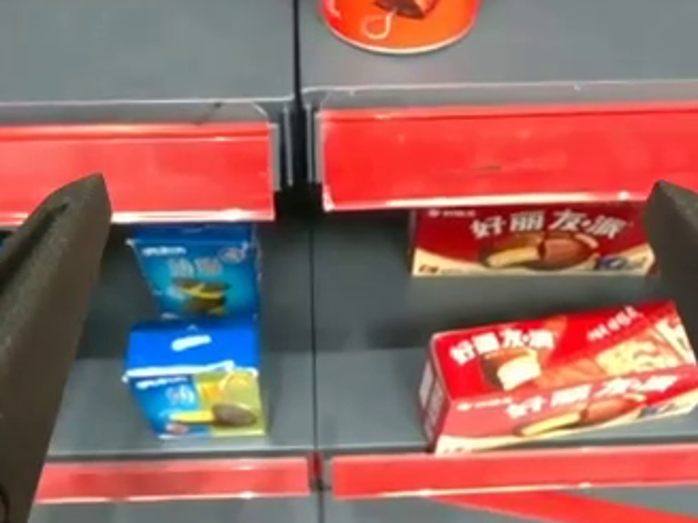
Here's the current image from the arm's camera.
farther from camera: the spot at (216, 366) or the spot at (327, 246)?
the spot at (327, 246)
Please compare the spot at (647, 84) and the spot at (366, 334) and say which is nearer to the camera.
the spot at (647, 84)
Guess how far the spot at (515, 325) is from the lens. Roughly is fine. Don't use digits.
fifty-one centimetres
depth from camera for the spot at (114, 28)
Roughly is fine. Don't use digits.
twenty-eight centimetres
